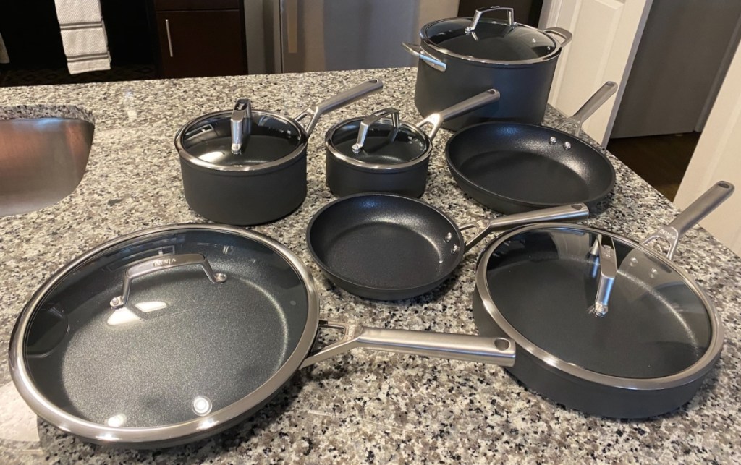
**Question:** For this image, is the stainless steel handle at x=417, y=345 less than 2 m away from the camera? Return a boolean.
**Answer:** True

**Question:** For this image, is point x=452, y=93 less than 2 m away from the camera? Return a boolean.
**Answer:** True

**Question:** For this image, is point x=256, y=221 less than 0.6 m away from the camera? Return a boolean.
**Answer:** False

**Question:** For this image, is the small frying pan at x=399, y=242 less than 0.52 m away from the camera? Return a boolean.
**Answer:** False

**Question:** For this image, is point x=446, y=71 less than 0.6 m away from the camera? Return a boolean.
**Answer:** False

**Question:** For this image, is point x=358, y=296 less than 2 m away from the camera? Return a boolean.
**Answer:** True

